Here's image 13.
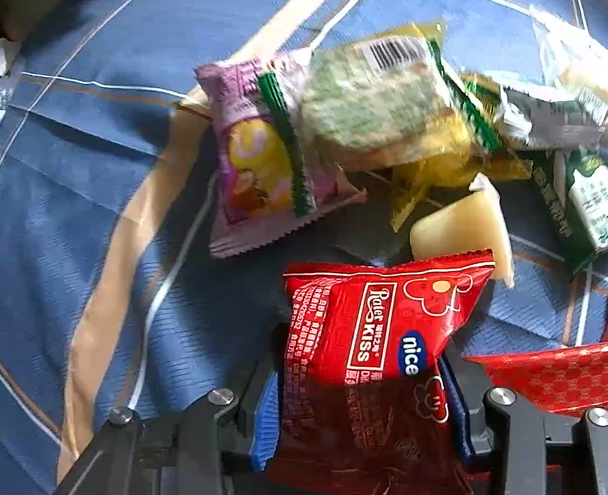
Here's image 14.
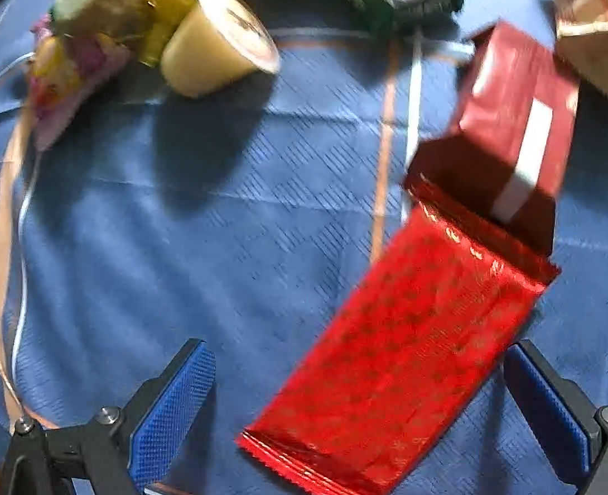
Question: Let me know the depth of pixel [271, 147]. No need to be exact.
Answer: ~14 cm

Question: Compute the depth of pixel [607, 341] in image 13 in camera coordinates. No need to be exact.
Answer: ~10 cm

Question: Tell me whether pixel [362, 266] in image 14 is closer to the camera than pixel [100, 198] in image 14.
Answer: yes

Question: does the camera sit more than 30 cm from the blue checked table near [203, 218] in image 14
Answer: no

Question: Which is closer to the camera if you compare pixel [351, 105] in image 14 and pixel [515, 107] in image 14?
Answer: pixel [515, 107] in image 14

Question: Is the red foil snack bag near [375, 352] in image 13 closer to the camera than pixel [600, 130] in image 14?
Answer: yes

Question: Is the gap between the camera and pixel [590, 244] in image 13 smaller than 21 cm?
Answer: yes

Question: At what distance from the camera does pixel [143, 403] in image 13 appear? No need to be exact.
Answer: ~12 cm

